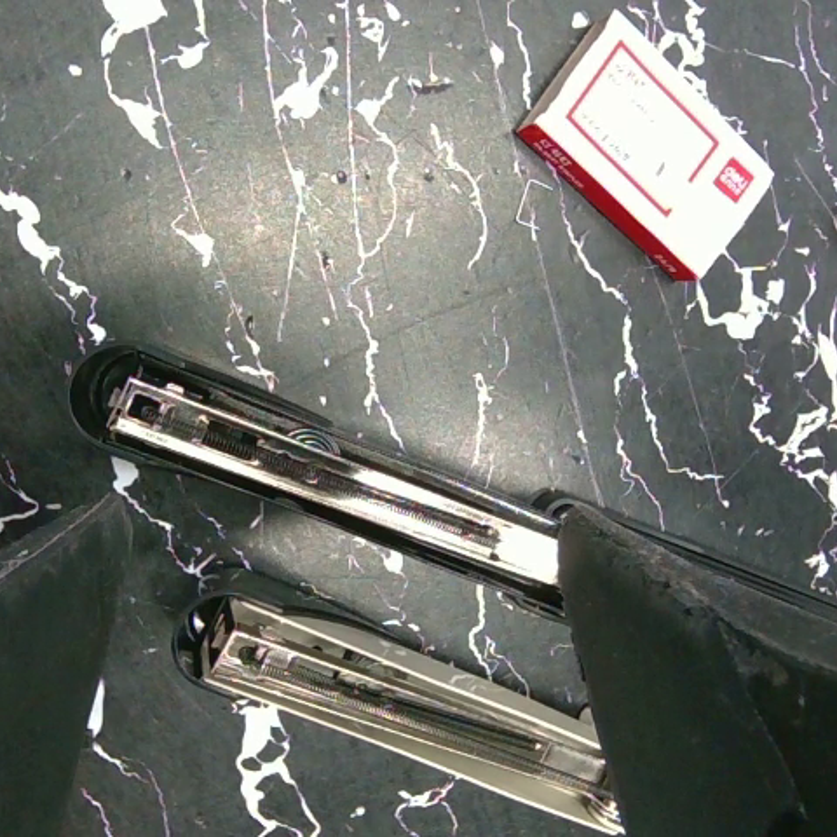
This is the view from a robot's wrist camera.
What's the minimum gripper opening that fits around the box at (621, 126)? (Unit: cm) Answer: 4.1 cm.
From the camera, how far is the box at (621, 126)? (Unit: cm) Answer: 20.6 cm.
